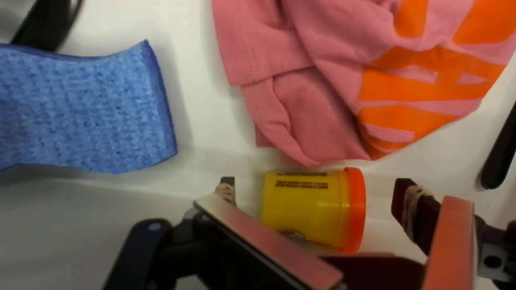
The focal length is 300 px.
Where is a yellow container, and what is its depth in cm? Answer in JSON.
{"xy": [304, 209], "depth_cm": 16.6}
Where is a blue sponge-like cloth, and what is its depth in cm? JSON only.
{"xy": [88, 108], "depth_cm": 15.5}
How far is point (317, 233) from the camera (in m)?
0.169
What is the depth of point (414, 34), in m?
0.129
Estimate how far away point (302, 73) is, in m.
0.155
